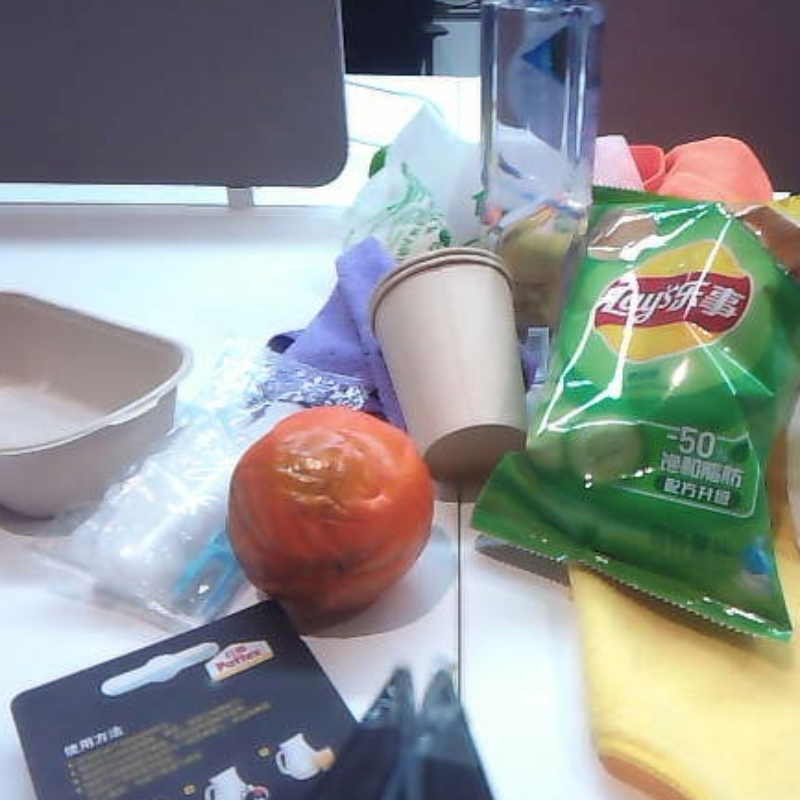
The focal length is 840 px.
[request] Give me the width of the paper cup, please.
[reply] The estimated width of the paper cup is 6.4 centimeters.
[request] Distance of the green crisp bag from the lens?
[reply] From where the picture was taken, the green crisp bag is about 33.7 centimeters away.
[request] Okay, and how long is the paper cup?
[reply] Judging from the image, the paper cup is about 11.1 centimeters long.
